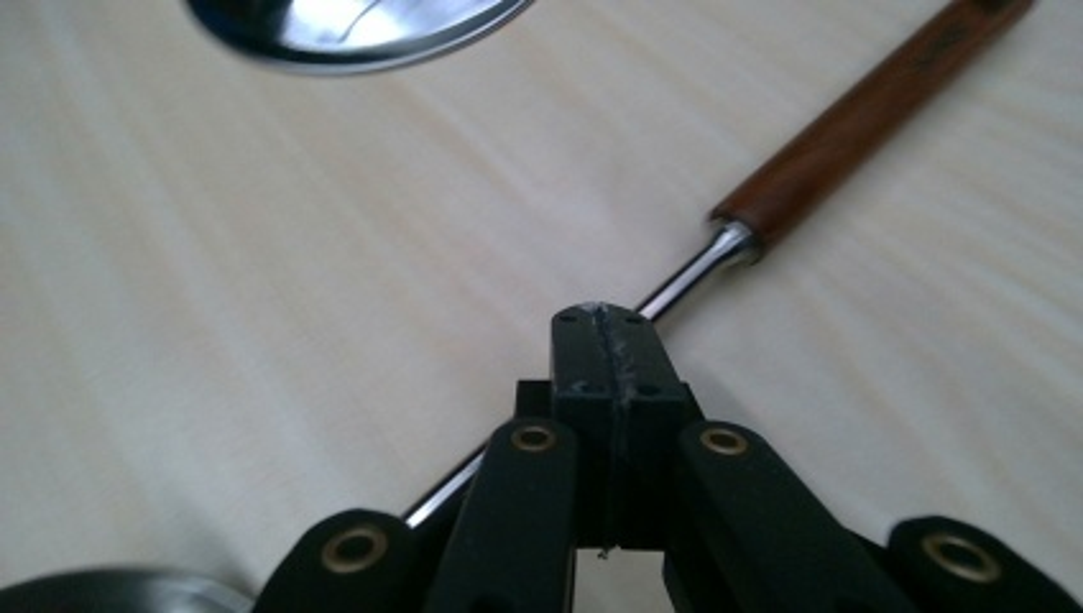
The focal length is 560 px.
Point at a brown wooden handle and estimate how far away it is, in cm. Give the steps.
Pixel: (790, 185)
Edge pixels: (854, 89), (891, 131)
Size in the image = √((891 − 854)² + (131 − 89)²) = 56 px
Actual size ≈ 1.5 cm
Distance = focal length × actual size ÷ size in the image = 560 × 1.5 ÷ 56 = 15.0 cm
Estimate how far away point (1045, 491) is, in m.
0.116
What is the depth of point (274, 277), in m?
0.151
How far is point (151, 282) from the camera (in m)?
0.154
